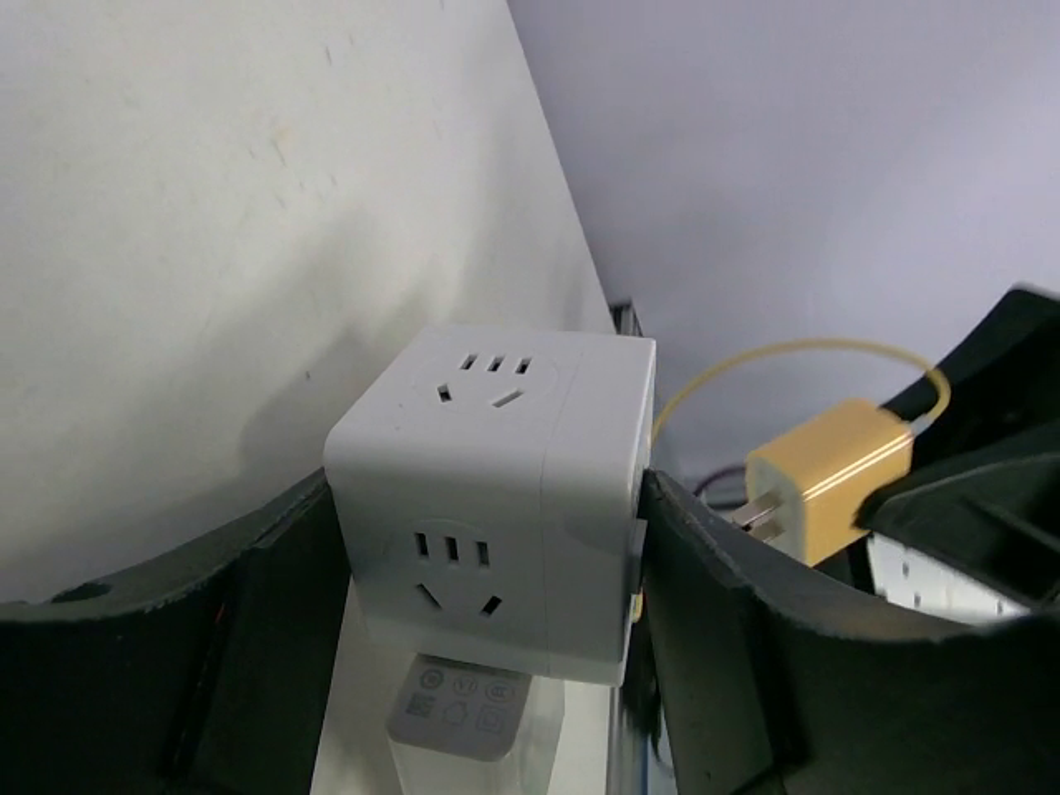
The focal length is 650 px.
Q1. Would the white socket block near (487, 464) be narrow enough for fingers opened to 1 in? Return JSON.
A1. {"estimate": false}

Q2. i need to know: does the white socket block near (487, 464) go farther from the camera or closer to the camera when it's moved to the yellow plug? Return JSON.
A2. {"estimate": "farther"}

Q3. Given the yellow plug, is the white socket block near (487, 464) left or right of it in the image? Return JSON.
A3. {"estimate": "left"}

